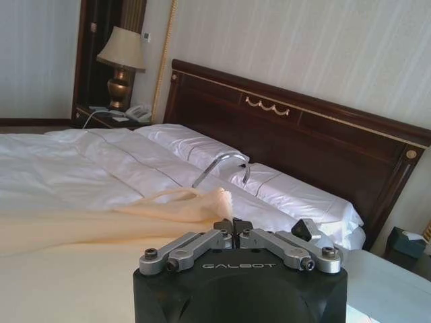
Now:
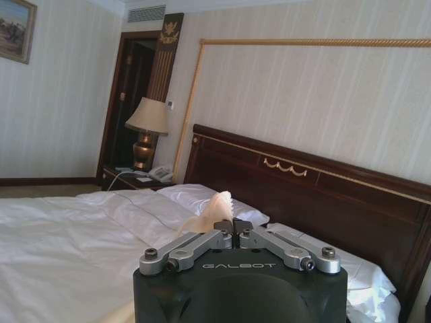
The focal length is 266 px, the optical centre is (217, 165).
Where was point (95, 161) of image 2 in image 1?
[68, 101]
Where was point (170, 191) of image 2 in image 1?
[147, 130]
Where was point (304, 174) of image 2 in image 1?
[286, 113]
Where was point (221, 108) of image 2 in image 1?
[202, 40]
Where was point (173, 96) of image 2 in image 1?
[149, 27]
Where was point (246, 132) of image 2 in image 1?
[228, 69]
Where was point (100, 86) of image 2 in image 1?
[66, 14]
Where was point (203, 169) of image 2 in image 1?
[182, 108]
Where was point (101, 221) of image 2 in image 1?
[72, 158]
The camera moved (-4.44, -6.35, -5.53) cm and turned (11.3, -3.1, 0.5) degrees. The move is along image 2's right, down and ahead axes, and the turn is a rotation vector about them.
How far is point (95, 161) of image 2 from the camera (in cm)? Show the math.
Match in image 1: (68, 101)
Lens distortion: small
Without the rotation = (68, 101) rotated by (-11.3, 3.1, -0.5) degrees = (90, 157)
Parallax in x = 90 - 95 = -5 px, too small to triangulate
Depth ≈ 375.2 cm
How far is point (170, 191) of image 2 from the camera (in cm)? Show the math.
Match in image 1: (147, 130)
Lens distortion: small
Without the rotation = (147, 130) rotated by (-11.3, 3.1, -0.5) degrees = (163, 183)
Parallax in y = 183 - 191 = -8 px, too small to triangulate
Depth ≈ 213.2 cm
